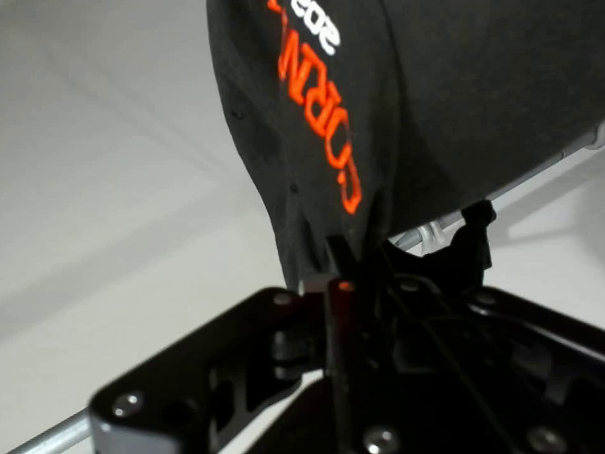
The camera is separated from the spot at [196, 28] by 1.04 m.
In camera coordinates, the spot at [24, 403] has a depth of 0.61 m.
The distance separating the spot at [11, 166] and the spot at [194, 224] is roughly 0.38 m.
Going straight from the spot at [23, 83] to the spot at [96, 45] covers 0.18 m.
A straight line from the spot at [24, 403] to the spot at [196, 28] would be 0.83 m long.
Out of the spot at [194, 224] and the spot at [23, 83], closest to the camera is the spot at [194, 224].
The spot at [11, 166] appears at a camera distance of 0.82 m.
